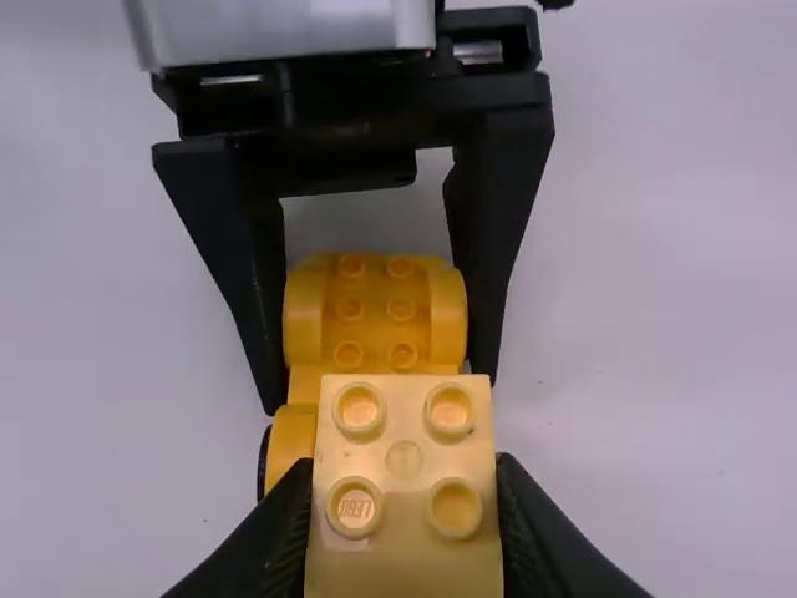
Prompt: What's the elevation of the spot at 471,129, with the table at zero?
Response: Its height is 75 mm.

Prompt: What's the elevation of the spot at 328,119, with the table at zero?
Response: Its height is 79 mm.

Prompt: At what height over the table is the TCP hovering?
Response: The drop is 61 mm.

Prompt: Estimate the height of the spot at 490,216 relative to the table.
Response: Its height is 61 mm.

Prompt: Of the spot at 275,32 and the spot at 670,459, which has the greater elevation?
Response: It's the spot at 275,32.

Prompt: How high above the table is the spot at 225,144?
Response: It's 75 mm up.

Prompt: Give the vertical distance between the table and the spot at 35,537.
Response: Its height is 0 mm.

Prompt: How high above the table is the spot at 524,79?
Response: Its height is 86 mm.

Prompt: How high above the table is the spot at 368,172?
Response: Its height is 43 mm.

